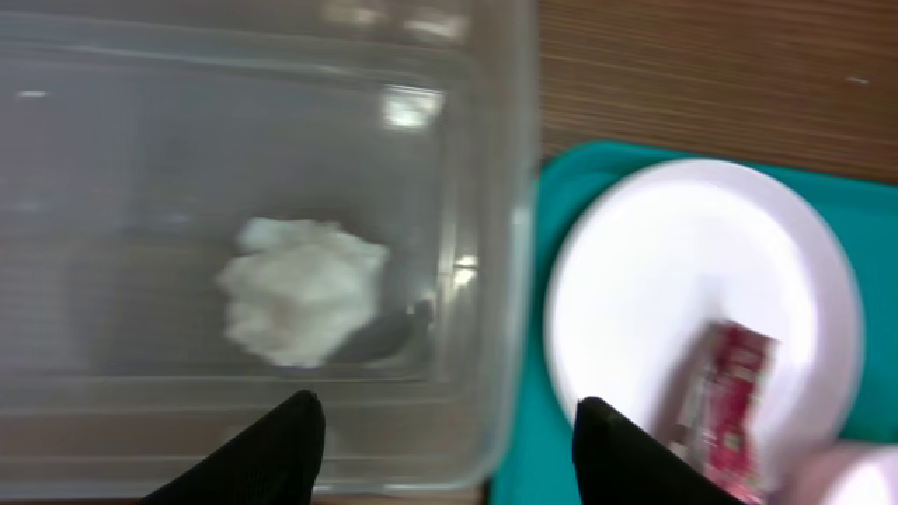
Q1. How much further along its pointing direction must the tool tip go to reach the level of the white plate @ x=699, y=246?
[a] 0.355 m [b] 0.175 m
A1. [b] 0.175 m

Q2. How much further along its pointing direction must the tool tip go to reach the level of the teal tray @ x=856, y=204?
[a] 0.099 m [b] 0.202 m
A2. [b] 0.202 m

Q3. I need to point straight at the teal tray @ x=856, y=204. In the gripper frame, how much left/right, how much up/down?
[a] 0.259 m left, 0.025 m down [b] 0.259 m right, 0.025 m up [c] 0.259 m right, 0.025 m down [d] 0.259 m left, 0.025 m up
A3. [c] 0.259 m right, 0.025 m down

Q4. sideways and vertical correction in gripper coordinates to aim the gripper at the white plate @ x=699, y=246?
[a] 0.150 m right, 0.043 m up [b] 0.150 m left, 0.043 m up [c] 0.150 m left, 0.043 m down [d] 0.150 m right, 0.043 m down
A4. [d] 0.150 m right, 0.043 m down

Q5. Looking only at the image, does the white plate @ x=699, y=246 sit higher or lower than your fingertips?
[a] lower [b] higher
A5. [b] higher

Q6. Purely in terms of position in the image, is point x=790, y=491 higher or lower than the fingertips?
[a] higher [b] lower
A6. [b] lower

